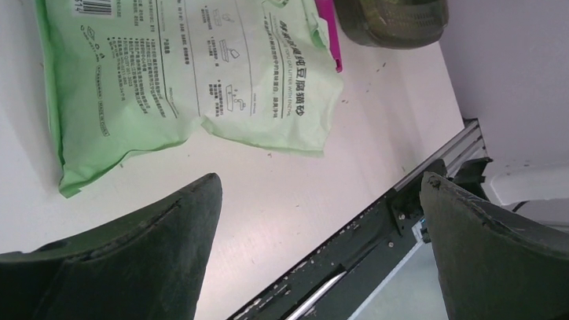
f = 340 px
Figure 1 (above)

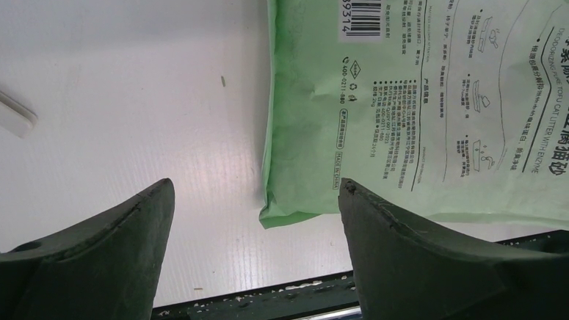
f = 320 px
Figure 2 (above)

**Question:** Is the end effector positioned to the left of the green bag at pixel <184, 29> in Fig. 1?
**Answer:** no

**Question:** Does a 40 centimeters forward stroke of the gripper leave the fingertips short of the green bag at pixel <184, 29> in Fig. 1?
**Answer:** no

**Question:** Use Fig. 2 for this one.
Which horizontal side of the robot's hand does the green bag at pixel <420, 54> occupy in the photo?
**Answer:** right

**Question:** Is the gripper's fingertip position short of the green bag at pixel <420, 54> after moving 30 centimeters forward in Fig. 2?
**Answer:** no

